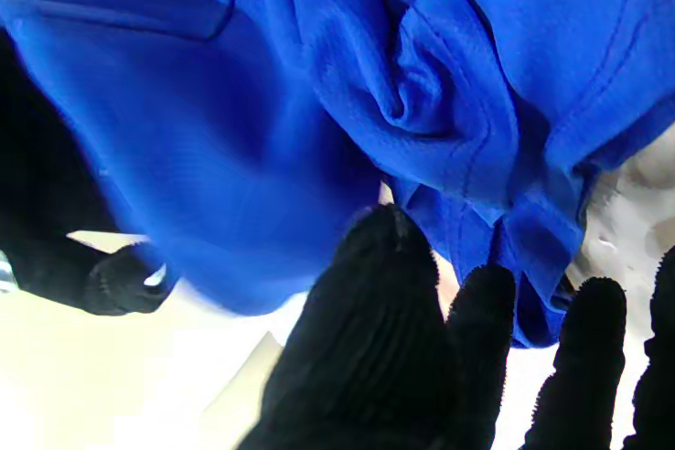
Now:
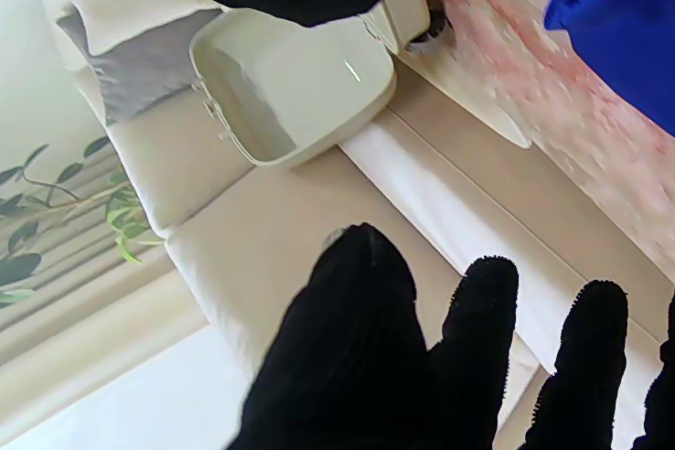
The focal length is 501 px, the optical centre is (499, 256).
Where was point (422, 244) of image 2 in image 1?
hidden
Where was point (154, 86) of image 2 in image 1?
out of view
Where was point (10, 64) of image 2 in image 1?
out of view
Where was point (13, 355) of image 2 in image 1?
out of view
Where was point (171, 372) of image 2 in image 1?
out of view
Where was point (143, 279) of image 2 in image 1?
out of view
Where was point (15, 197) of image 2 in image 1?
out of view
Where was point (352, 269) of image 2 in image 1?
on the gripper
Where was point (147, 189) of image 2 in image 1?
out of view
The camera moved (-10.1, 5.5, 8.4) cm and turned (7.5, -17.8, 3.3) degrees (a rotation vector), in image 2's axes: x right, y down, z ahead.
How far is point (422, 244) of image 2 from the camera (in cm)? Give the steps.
Same point in image 1: hidden, so can't triangulate
Estimated depth ~ 50.9 cm
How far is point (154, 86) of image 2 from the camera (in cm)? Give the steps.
Same point in image 1: out of view, so can't triangulate
Estimated depth ~ 62.5 cm
